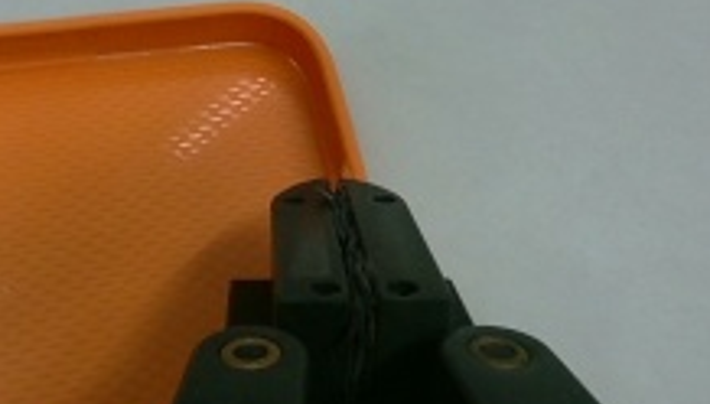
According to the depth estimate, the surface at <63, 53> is 12.1 cm from the camera.
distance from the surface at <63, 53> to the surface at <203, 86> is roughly 2.5 cm
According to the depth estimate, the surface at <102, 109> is 11.9 cm from the camera.
